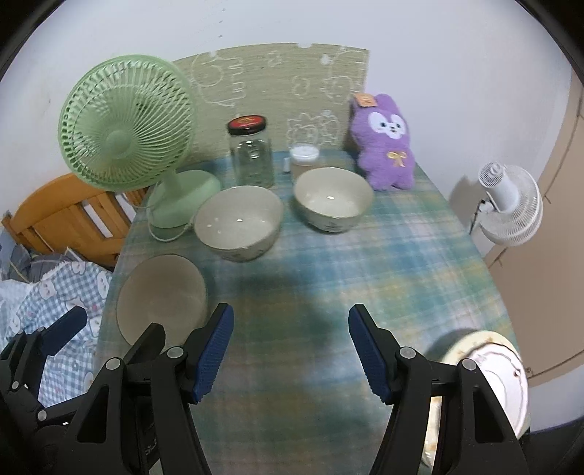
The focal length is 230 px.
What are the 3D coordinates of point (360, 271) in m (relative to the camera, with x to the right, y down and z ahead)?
(0.105, 0.031, 0.324)

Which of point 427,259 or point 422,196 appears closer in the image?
point 427,259

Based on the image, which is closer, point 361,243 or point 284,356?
point 284,356

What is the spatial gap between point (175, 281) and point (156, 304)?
0.046 m

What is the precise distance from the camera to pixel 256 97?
39.8 centimetres

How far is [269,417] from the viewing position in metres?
0.206

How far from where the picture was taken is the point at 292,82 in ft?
1.238

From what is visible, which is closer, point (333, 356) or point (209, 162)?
point (333, 356)

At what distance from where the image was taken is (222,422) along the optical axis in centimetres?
20.0

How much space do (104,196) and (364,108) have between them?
2.349 ft

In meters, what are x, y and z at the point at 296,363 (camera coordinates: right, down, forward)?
(0.007, 0.136, 0.248)

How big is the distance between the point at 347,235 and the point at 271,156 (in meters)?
0.202

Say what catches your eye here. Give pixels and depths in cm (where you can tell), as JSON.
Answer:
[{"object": "white fan", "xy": [511, 205]}, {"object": "table", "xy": [383, 263], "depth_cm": 33.1}, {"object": "flowery plate", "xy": [491, 373]}]

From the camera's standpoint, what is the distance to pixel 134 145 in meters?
0.213

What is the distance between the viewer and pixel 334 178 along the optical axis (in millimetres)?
370

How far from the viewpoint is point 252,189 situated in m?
0.338

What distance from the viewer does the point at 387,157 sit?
0.395 metres

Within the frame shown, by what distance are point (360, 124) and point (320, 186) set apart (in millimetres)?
180
